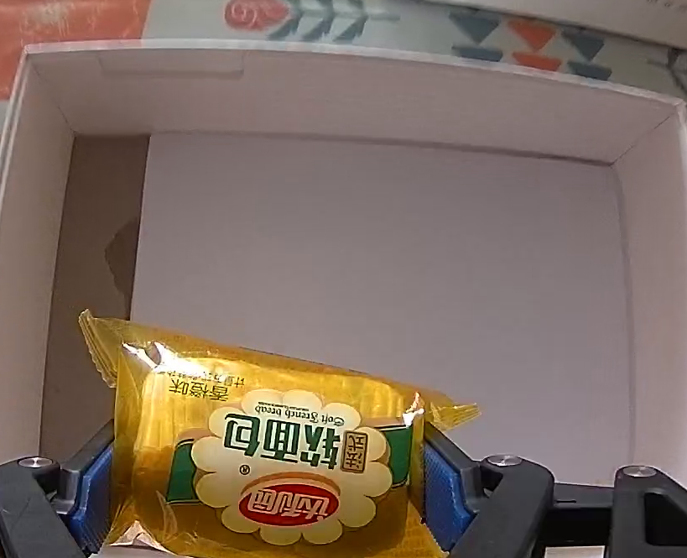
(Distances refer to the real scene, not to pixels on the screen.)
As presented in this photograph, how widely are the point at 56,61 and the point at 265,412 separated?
0.505ft

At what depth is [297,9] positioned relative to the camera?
0.284m

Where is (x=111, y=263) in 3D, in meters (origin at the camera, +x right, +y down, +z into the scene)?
(-0.092, -0.006, 0.235)

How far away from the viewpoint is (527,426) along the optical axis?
24.3 centimetres

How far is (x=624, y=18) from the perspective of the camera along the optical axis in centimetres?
29.2

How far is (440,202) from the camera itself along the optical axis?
258 millimetres

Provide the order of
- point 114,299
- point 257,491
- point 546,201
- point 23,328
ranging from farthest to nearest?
point 546,201, point 114,299, point 23,328, point 257,491

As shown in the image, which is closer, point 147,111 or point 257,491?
point 257,491

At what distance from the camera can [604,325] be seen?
0.256 m

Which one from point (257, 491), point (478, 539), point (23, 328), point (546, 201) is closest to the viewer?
point (478, 539)

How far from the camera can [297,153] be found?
0.835 feet

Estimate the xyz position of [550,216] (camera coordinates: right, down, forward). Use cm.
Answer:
(9.2, -2.7, 26.4)

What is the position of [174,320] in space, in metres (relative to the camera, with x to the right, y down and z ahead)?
(-0.064, 0.016, 0.234)

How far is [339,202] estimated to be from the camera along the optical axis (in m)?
0.252

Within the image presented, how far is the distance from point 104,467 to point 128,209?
0.155 metres

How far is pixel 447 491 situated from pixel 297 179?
0.168 m

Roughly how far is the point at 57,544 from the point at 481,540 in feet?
0.184

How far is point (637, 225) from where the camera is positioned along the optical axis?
254 millimetres

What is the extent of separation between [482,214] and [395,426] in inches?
6.08

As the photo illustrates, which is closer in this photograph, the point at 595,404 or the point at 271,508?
the point at 271,508

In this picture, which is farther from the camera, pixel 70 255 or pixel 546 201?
pixel 546 201

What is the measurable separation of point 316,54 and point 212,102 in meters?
0.051

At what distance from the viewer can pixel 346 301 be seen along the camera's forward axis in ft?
0.801
